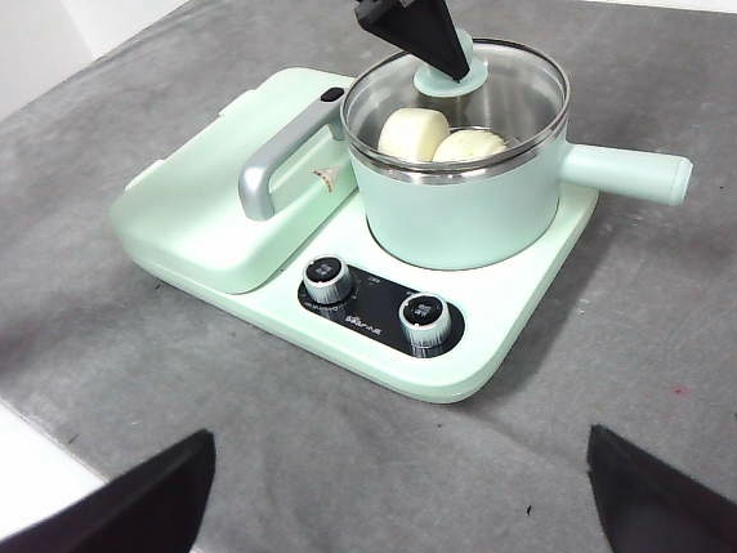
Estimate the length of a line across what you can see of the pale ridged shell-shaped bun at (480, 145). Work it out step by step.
Actual size ≈ 4.7 cm
Edges: (440, 145), (505, 145)
Size in pixels = 505 - 440 = 65 px
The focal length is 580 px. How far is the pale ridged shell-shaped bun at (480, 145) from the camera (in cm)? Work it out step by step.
Depth = focal length × actual size / size in pixels = 580 × 4.7 / 65 = 41.9 cm
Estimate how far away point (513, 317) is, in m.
0.389
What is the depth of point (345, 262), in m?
0.450
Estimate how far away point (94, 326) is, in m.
0.528
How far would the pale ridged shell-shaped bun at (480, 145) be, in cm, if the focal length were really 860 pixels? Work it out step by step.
Depth = focal length × actual size / size in pixels = 860 × 4.7 / 65 = 62.2 cm
